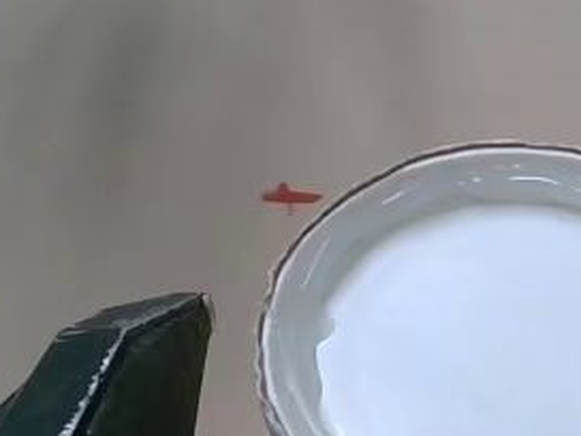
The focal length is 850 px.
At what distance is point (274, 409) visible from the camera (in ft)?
0.292

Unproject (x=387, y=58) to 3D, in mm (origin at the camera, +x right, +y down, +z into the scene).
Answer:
(32, -51, 273)

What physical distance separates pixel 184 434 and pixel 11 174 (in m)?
0.192

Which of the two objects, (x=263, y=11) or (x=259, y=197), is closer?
(x=259, y=197)

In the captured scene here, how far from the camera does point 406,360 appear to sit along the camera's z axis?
9.2cm

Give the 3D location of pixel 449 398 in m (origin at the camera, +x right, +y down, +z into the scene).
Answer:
(0.017, 0.019, 0.088)

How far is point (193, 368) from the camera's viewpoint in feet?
0.332

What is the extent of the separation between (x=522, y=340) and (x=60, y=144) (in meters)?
0.212

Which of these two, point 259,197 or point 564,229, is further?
point 259,197

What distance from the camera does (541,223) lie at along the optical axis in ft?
0.334

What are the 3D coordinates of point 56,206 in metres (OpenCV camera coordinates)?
(-0.067, -0.003, 0.257)

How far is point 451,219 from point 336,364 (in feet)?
0.083

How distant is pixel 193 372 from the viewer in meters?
0.101

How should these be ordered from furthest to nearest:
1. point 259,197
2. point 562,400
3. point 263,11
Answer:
point 263,11 > point 259,197 > point 562,400

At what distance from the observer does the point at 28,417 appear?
6.8 centimetres

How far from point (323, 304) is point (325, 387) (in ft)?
0.039

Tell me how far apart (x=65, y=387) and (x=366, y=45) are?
22.5cm

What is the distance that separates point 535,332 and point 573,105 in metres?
0.164

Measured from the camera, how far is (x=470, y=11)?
283mm

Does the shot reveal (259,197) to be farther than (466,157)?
Yes

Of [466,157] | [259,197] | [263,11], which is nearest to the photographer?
[466,157]

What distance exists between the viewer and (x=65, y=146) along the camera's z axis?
0.275m

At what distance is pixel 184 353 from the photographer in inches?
3.88
